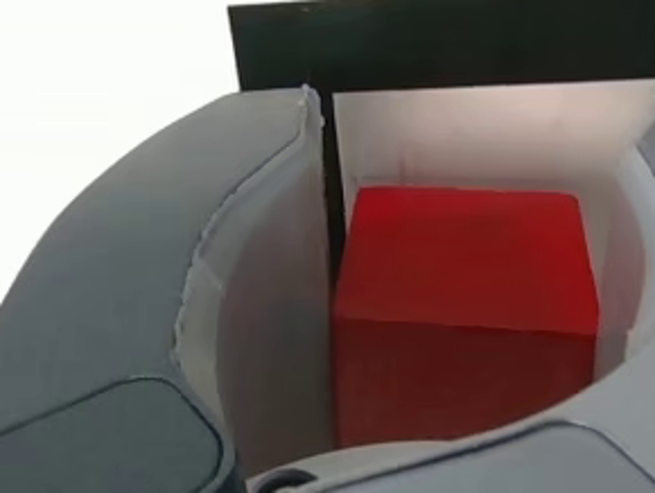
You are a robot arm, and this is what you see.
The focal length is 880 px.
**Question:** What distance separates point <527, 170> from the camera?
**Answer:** 6.7 inches

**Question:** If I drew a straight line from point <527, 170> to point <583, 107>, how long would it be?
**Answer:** 0.6 inches

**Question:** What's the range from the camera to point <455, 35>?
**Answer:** 6.2 inches

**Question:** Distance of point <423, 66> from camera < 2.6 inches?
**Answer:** No

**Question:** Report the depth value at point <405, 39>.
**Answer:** 6.3 inches

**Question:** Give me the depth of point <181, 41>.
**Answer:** 6.6 inches

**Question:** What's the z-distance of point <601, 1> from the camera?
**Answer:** 6.0 inches

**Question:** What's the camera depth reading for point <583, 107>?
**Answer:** 6.4 inches

